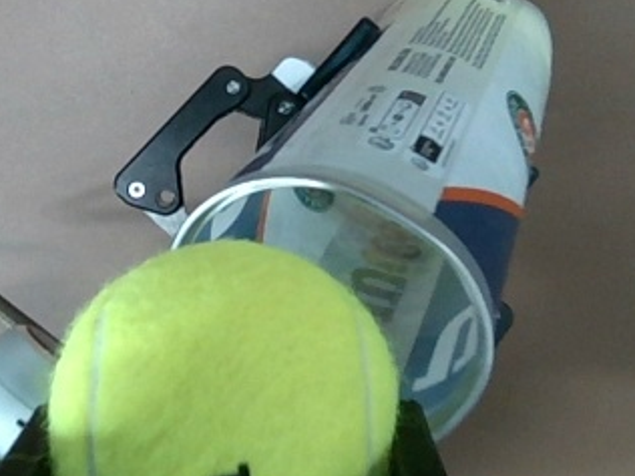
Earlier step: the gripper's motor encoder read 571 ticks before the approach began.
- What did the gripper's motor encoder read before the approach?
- 571 ticks
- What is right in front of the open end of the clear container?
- A tennis ball
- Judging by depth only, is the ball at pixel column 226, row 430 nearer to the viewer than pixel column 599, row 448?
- Yes
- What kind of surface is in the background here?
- It is a plain, smooth surface in a greyish-brown tone.
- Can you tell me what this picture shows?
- A fuzzy yellow-green tennis ball is close to the camera, in front of the open end of a clear tube with a printed label, and a black jointed mechanism is beside the tube.
